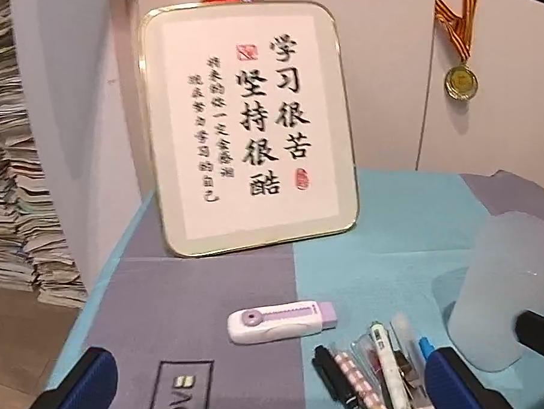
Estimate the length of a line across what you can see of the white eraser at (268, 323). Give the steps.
True size ≈ 7.9 cm
Endpoints: (227, 330), (336, 314)
Size in pixels = √((336 - 227)² + (330 - 314)²) = 110 px
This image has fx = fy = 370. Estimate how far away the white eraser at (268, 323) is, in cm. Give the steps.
Depth = focal length × true size / size in pixels = 370 × 7.9 / 110 = 26.6 cm
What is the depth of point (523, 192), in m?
0.448
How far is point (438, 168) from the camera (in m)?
0.664
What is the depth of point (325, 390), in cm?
22.5
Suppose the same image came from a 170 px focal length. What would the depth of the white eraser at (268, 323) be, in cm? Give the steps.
Depth = focal length × true size / size in pixels = 170 × 7.9 / 110 = 12.2 cm
